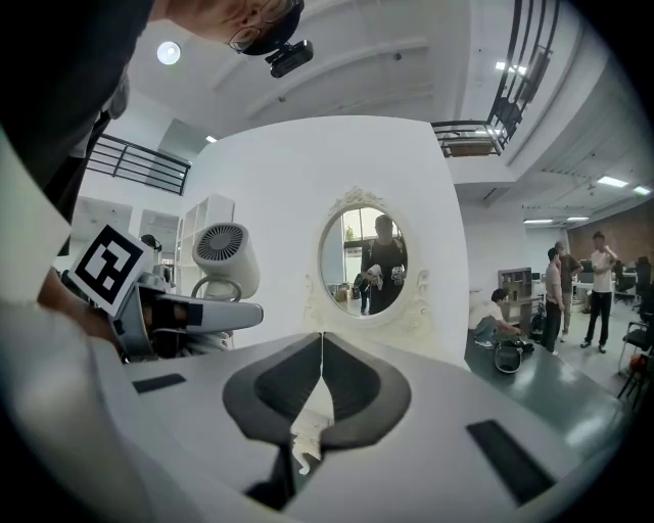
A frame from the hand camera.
What's the length of the vector from the hair dryer @ (228, 255) to the spot at pixel (244, 195)?
A. 141.7 cm
B. 235.4 cm

A

Depth reading at the hair dryer @ (228, 255)?
A. 30.9 cm
B. 7.1 cm
C. 14.8 cm
D. 3.4 cm

C

In terms of depth, which comes first from the camera: the spot at pixel (438, 212) or the spot at pixel (388, 190)?
A. the spot at pixel (388, 190)
B. the spot at pixel (438, 212)

B

